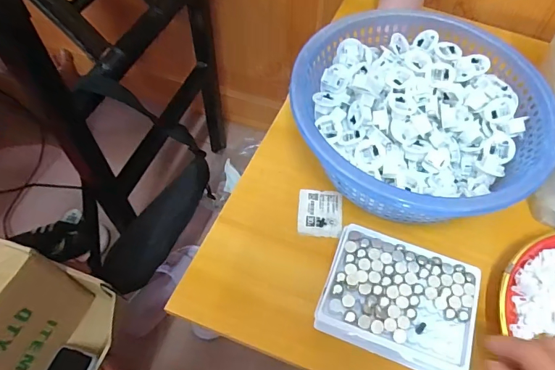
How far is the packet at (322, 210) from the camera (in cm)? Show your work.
Endpoints: (319, 190), (319, 237)
Actual size ≈ 5.2 cm
Size in pixels = 237 - 190 = 47 px
Focal length ≈ 410 px
Distance from the camera = focal length × actual size / size in pixels = 410 × 5.2 / 47 = 45.4 cm
